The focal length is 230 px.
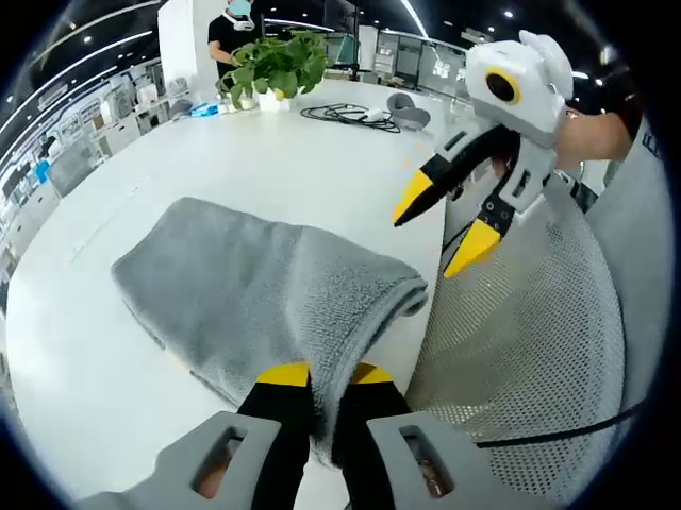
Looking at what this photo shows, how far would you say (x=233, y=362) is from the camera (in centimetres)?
15.6

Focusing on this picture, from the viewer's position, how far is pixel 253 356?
164 millimetres

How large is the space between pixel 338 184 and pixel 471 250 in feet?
0.855

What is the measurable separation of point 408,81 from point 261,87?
566.7 cm

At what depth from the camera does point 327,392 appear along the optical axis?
0.075 m

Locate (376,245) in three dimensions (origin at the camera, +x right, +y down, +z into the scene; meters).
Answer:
(0.052, -0.016, 0.271)

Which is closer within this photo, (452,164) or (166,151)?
(452,164)

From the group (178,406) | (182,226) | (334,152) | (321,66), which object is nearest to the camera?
(178,406)

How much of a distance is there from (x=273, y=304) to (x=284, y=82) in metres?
0.640

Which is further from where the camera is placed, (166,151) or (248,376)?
(166,151)

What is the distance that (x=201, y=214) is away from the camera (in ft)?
0.844

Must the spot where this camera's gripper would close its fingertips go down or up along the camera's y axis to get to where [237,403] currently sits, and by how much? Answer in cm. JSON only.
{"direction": "down", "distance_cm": 6.8}

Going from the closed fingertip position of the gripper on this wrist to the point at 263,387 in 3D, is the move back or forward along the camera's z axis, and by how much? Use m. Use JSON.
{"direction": "back", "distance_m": 0.045}

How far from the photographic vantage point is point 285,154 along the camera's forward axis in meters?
0.412

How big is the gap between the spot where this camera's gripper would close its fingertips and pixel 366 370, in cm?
4.0

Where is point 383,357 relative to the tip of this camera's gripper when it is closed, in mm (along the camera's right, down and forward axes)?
(49, 39, 64)

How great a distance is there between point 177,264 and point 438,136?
749 mm

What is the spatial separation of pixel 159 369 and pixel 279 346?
13.6 cm

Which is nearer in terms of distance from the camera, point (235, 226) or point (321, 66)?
point (235, 226)

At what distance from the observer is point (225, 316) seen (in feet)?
0.610

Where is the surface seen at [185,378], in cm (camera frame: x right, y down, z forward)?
(-13.7, 11.2, 15.5)

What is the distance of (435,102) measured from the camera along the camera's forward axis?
111.9 centimetres

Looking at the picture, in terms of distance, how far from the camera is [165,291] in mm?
192

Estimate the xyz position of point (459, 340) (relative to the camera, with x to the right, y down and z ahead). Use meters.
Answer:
(0.124, 0.080, 0.186)

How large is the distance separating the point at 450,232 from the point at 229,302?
304 millimetres

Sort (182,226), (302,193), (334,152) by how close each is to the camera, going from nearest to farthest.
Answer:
(182,226)
(302,193)
(334,152)

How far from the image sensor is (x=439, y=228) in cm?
30.2
